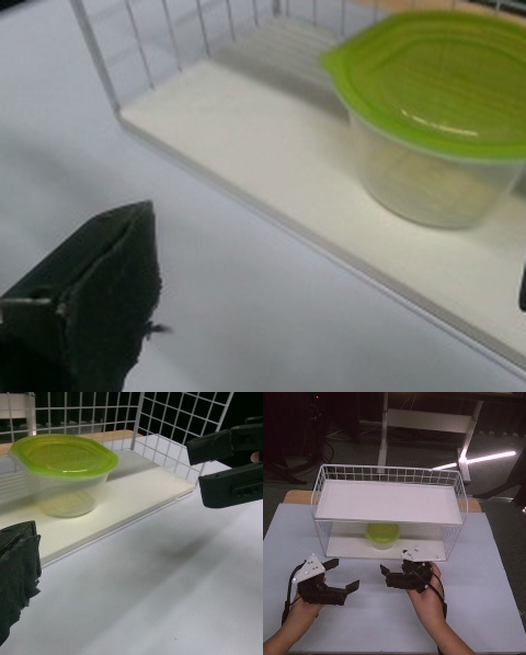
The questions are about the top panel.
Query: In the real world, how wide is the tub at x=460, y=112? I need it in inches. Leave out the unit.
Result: 4.0
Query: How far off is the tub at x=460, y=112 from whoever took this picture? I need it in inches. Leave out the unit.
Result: 7.6
